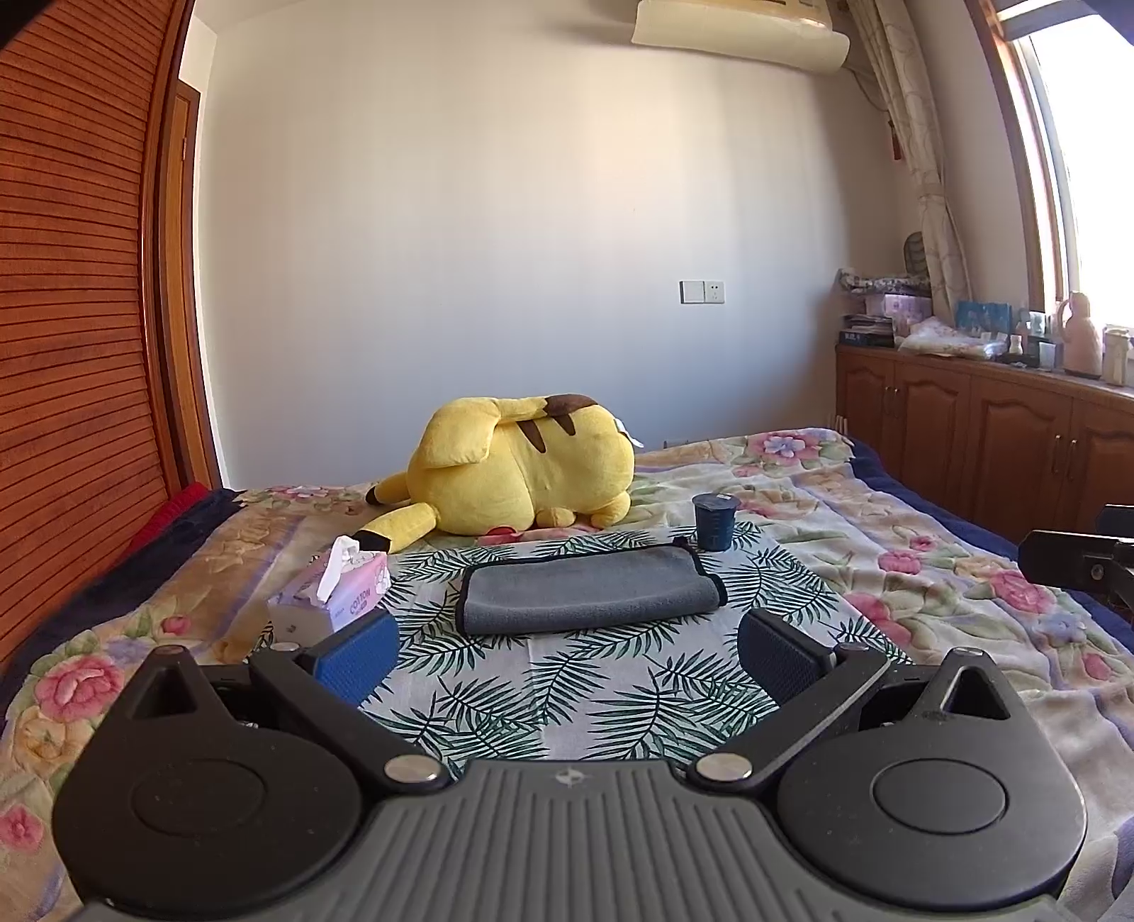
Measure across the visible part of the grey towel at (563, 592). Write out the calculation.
True size ~ 27.8 cm
Endpoints: (457, 604), (715, 577)
Size in the image = sqrt((715 - 457)**2 + (604 - 577)**2) = 259 px
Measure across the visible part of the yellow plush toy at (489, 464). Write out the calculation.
True size ~ 21.1 cm
Endpoints: (482, 398), (497, 527)
Size in the image = sqrt((497 - 482)**2 + (527 - 398)**2) = 130 px
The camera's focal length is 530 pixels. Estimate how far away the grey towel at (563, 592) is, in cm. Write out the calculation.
Distance = focal length * true size / size in the image = 530 * 27.8 / 259 = 56.9 cm
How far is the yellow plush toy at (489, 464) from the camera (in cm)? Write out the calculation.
Distance = focal length * true size / size in the image = 530 * 21.1 / 130 = 86.0 cm
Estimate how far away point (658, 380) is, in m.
1.842
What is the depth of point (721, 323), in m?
1.798
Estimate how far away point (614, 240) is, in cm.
168.0
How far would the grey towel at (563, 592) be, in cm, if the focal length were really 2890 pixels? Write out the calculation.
Distance = focal length * true size / size in the image = 2890 * 27.8 / 259 = 310.2 cm
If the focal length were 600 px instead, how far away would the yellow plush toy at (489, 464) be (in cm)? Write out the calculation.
Distance = focal length * true size / size in the image = 600 * 21.1 / 130 = 97.4 cm
